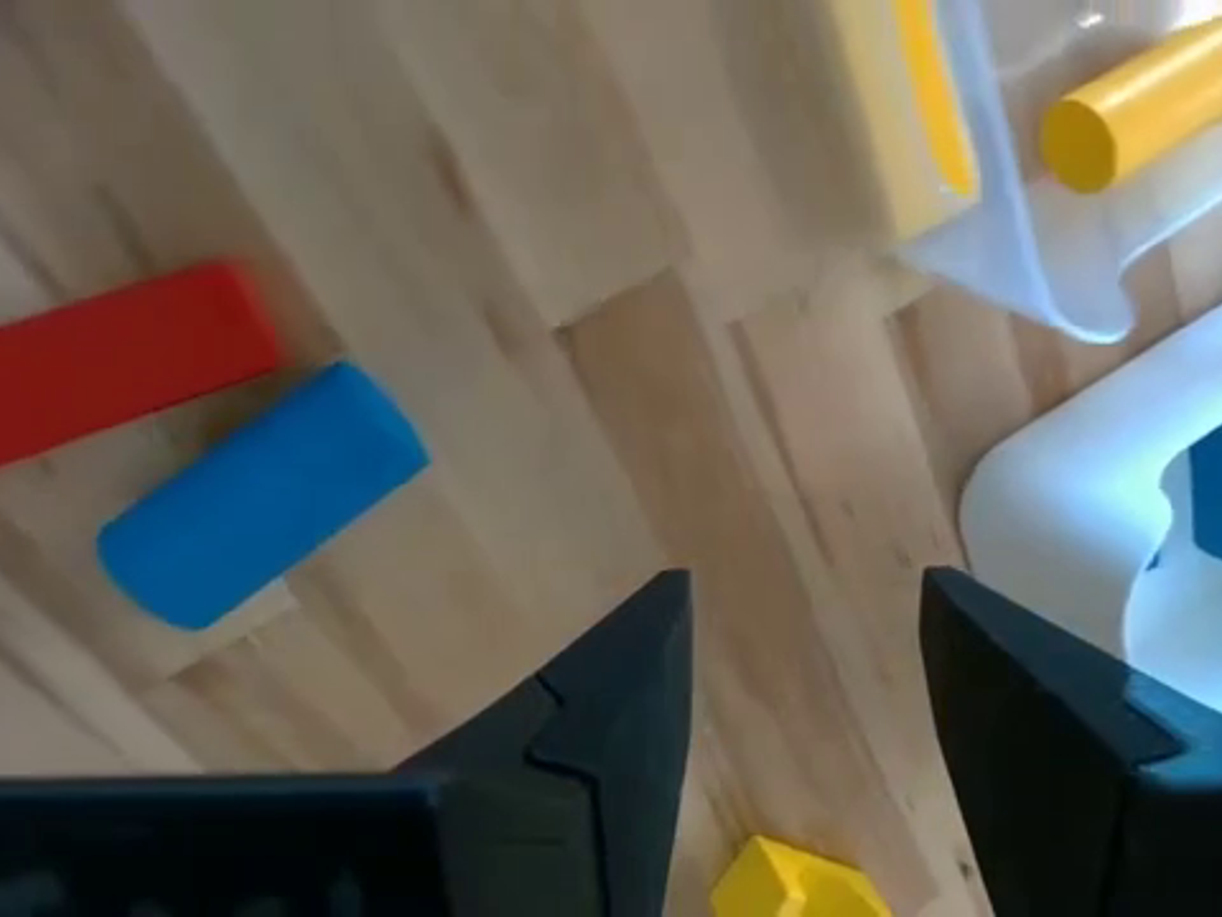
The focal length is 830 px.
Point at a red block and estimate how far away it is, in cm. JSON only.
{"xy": [148, 345], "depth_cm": 17.0}
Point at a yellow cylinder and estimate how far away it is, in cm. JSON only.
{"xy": [1195, 77], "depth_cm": 23.8}
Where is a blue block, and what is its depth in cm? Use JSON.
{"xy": [222, 531], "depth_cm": 17.4}
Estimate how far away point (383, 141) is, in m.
0.188
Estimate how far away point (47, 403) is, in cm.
16.5
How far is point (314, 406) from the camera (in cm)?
18.1
